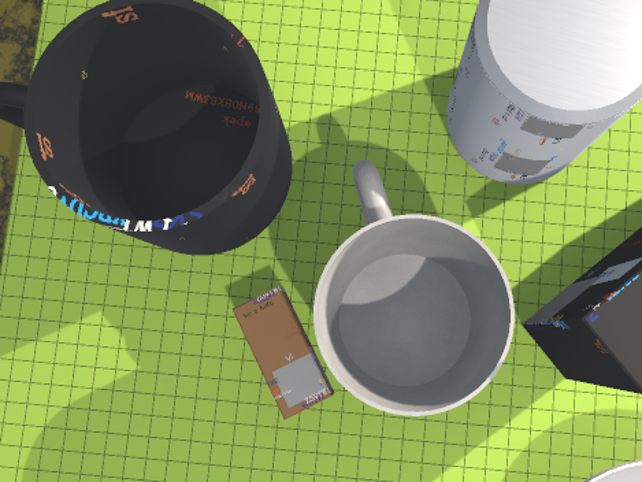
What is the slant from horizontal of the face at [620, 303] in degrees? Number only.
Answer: 0
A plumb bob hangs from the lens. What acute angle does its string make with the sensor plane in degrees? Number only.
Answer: 81
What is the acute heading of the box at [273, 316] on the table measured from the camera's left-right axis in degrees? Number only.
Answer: 64
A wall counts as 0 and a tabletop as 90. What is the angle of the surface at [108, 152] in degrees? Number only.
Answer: 1
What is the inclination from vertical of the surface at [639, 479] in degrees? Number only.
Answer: 51
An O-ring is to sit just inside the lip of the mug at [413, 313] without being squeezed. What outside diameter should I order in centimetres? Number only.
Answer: 7.6
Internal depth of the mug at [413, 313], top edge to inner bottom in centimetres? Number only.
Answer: 8.1
